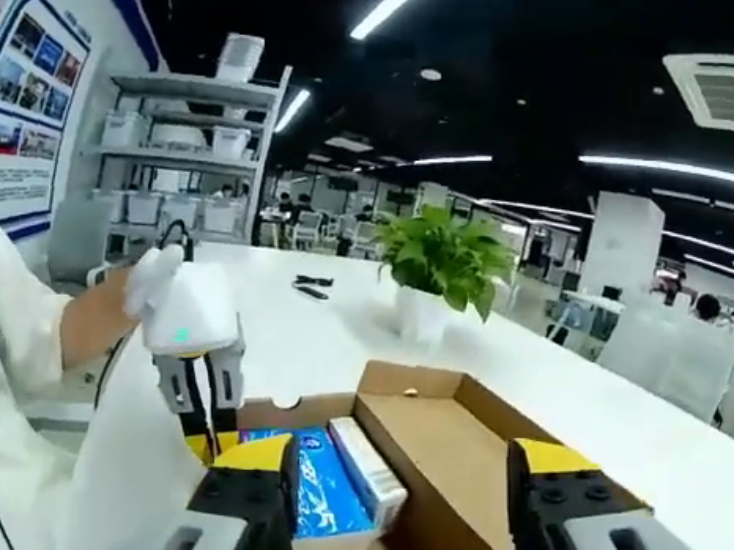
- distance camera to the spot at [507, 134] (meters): 3.673
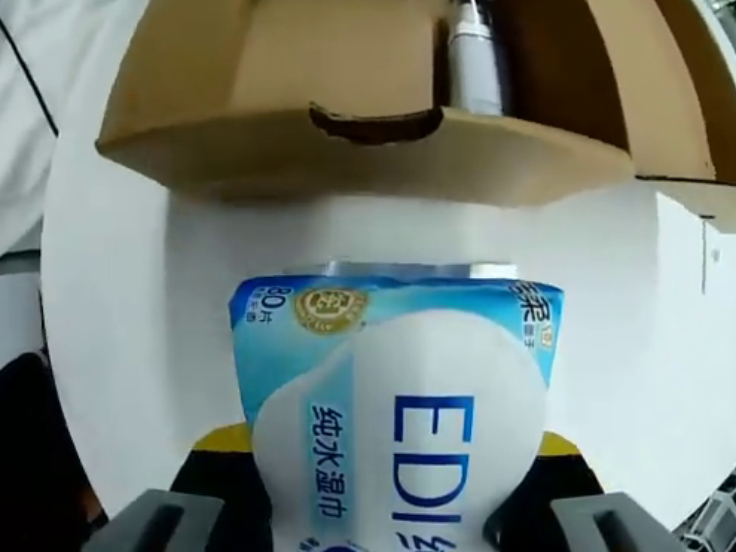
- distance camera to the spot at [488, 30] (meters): 0.111
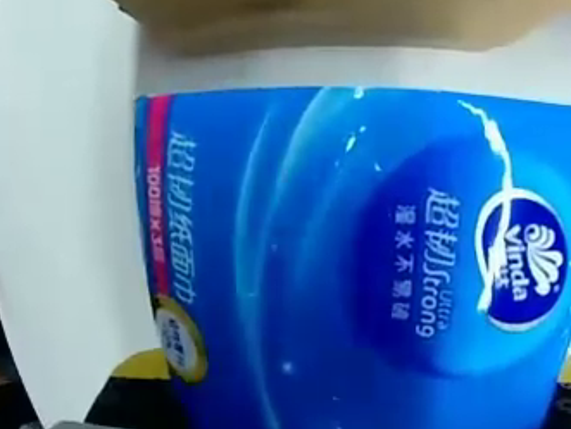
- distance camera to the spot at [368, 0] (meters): 0.103
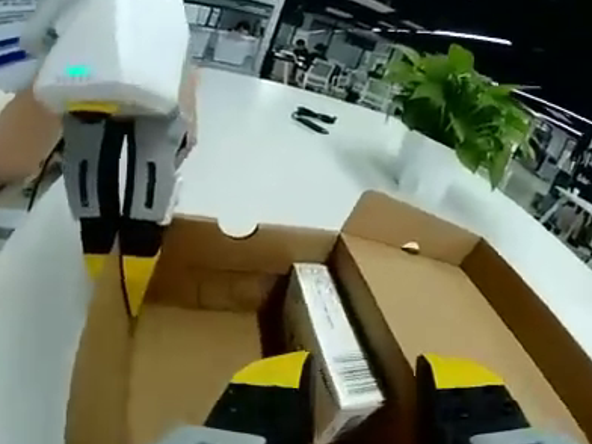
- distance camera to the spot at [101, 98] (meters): 0.104
